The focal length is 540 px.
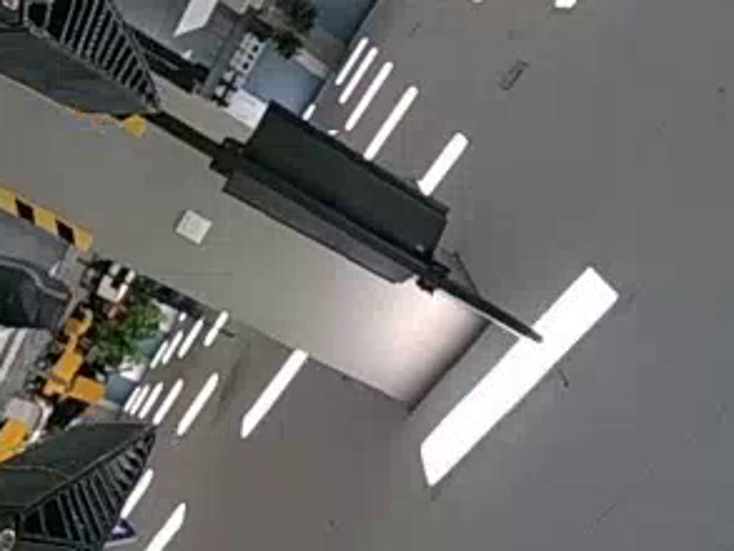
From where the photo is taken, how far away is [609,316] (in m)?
2.169

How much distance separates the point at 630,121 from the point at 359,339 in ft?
5.609

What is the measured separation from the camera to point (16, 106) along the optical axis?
2.094 meters

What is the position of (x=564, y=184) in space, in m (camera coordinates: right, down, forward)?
(1.041, -0.483, 2.862)

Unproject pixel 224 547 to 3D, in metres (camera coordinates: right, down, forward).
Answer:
(-1.193, 2.272, 4.510)

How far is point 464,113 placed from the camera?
4541mm

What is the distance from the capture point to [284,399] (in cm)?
499.2

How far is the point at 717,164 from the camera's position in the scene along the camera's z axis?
6.787 feet

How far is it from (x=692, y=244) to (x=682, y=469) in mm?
825

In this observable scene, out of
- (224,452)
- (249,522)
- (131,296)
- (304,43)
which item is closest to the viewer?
(249,522)

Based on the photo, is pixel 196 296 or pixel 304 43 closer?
pixel 196 296

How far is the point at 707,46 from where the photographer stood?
2.417 m

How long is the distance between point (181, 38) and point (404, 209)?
575.9 centimetres

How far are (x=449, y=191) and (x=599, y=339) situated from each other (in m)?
2.123

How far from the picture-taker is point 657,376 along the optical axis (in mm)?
1854

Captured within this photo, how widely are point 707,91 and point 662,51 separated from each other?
0.500 metres

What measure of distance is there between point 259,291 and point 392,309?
0.658 meters

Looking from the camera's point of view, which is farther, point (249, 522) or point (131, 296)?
point (131, 296)

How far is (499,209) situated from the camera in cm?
331.3

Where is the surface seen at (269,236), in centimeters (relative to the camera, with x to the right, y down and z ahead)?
(-44.6, -17.8, 246.4)

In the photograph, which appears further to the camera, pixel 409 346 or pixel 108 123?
pixel 409 346

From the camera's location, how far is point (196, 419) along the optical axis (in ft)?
24.664

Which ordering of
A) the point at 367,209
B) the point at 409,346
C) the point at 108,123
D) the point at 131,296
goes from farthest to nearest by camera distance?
1. the point at 131,296
2. the point at 409,346
3. the point at 108,123
4. the point at 367,209
